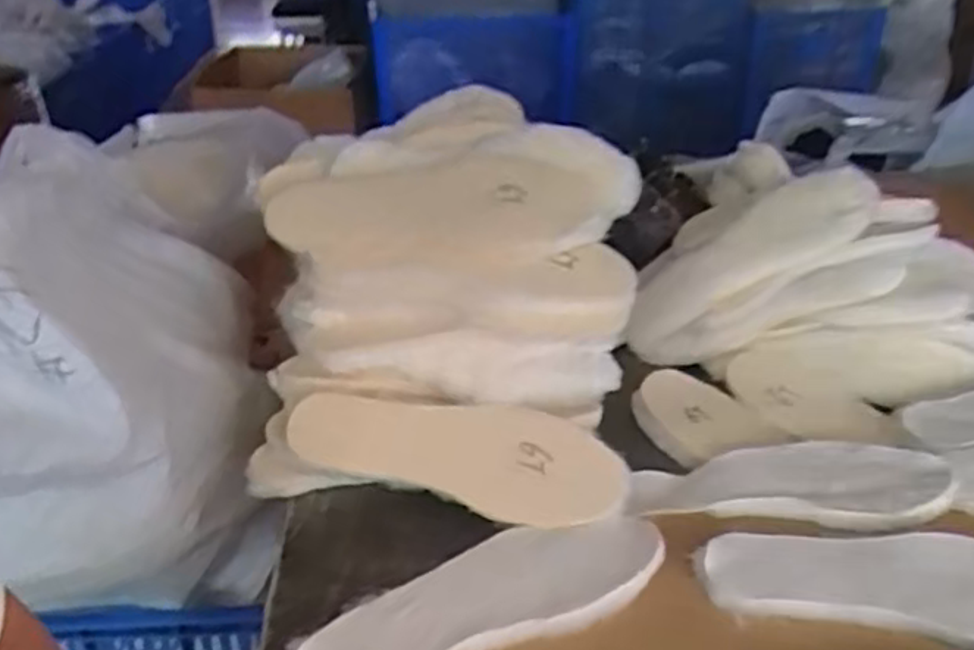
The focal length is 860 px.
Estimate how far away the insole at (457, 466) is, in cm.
73.2
